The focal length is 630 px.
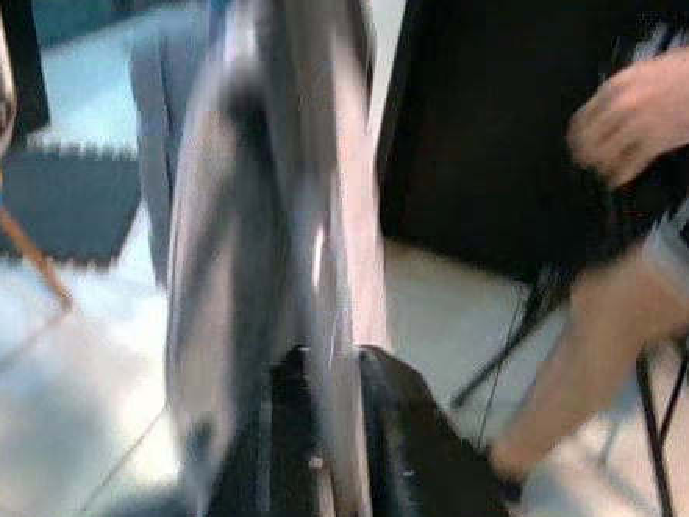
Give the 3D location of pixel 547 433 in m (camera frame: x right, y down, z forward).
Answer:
(0.316, 0.275, 1.024)

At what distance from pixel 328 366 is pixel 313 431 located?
0.01m

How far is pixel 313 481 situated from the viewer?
68mm

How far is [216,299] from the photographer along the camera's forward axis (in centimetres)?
11.3

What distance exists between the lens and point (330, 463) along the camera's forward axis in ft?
0.24

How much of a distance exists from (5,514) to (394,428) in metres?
1.08

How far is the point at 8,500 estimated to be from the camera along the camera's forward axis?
95.8 cm

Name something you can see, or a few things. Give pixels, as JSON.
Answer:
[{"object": "hanger", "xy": [317, 270]}]

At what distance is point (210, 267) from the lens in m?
0.11

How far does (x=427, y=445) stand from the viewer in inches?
2.85

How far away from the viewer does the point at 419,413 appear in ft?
0.25

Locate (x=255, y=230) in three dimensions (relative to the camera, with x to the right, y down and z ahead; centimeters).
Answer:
(-1.6, -0.5, 11.0)

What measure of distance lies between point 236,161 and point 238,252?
16 millimetres

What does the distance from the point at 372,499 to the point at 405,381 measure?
0.02 meters

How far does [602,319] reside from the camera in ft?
2.99
